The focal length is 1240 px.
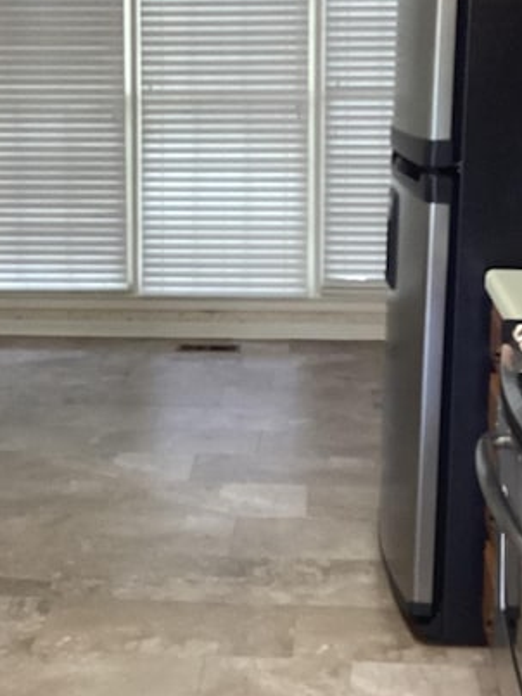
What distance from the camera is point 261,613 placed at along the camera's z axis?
3.28 meters

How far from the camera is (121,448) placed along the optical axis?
14.9 ft

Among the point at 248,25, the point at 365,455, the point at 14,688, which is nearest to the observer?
the point at 14,688

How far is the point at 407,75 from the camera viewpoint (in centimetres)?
307

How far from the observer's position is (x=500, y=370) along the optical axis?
2.52 metres

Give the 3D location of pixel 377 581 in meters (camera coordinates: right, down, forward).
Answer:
(0.32, 0.63, 3.47)

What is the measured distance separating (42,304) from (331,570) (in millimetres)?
3110

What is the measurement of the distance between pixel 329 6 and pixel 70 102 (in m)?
1.35

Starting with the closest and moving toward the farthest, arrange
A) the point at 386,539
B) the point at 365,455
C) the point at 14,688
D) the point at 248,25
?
the point at 14,688 < the point at 386,539 < the point at 365,455 < the point at 248,25

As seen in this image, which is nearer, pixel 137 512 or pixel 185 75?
pixel 137 512

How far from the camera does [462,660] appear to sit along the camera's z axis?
3057 millimetres

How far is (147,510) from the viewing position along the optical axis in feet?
13.0

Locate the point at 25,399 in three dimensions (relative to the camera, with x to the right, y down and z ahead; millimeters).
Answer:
(-973, 210, 5146)

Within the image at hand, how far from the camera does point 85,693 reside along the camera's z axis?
2888 millimetres

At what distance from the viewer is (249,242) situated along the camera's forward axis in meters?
6.10

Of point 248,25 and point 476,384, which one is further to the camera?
point 248,25

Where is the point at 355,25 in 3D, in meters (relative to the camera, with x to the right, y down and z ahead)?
(0.45, -1.54, 5.82)

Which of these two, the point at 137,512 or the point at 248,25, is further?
the point at 248,25

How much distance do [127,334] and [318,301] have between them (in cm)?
97

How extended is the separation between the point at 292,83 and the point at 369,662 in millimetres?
3523

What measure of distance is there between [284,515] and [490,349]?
1204 mm

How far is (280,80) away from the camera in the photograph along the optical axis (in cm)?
592

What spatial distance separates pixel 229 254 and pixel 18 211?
107 centimetres
